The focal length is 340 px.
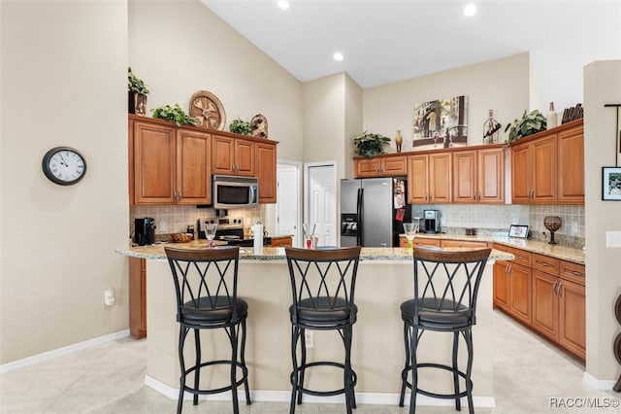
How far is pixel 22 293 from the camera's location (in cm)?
305

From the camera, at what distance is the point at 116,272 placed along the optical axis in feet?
12.1

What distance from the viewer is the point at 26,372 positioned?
2.91 meters

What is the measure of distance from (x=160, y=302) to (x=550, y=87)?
559 cm

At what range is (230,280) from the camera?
99.0 inches

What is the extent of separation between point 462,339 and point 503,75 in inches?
170

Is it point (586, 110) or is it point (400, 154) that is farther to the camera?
point (400, 154)

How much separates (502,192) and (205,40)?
15.6ft

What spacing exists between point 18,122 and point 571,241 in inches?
226

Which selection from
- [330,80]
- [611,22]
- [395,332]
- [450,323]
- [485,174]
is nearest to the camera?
[450,323]

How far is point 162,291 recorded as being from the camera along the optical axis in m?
2.59

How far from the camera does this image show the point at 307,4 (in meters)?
4.40

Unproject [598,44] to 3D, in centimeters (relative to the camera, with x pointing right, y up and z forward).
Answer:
(346, 195, 409)

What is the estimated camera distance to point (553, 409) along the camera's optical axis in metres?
2.33

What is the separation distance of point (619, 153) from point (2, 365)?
208 inches

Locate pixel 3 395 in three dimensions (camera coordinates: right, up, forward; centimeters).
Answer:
(-231, -141, 256)

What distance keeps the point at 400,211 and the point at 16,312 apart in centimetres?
479

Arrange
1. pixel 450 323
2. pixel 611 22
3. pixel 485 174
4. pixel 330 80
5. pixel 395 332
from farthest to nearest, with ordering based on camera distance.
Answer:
pixel 330 80, pixel 485 174, pixel 611 22, pixel 395 332, pixel 450 323

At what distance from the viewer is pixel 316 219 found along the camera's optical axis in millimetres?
6129

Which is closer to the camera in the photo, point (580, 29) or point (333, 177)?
point (580, 29)

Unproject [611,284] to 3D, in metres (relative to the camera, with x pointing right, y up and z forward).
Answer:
(2.28, -0.58, 2.57)

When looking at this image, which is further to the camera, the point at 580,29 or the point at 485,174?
the point at 485,174

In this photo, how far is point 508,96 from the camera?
5012mm
